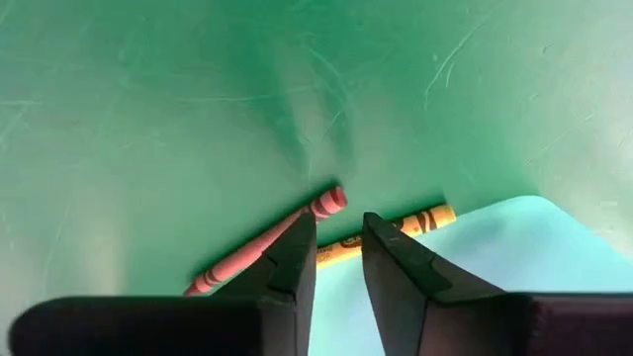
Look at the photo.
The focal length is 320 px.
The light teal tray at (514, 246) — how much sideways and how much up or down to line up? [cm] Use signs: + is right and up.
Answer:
[8.7, -3.2]
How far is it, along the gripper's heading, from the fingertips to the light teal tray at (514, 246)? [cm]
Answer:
3.9
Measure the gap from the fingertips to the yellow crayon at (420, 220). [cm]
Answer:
4.3
